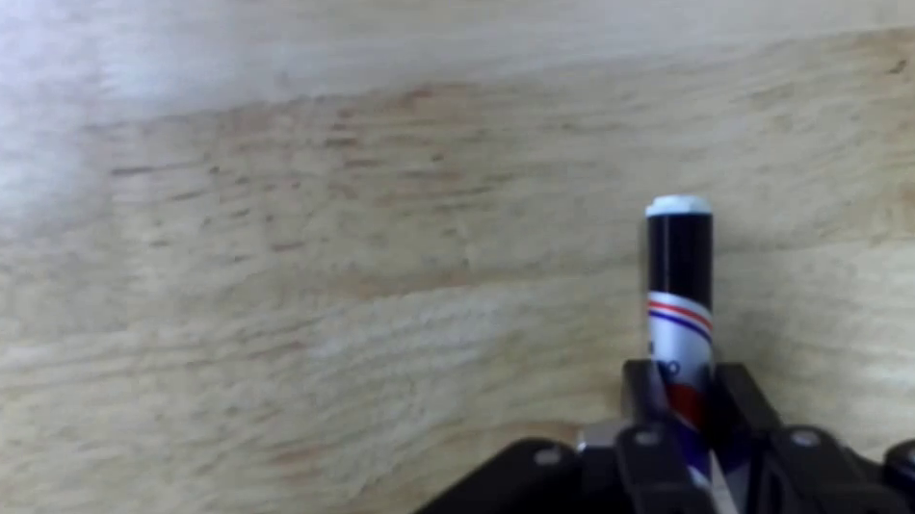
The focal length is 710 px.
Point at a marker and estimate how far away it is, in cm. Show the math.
Pixel: (680, 214)
Edge pixels: (649, 340), (711, 339)
Size in pixels = sqrt((711 - 649)^2 + (340 - 339)^2) = 62 px
Actual size: about 1.4 cm
Depth = focal length * actual size / size in pixels = 710 * 1.4 / 62 = 16.0 cm
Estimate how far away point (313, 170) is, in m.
0.179
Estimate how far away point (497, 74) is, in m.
0.178
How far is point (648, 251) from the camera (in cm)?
17.2
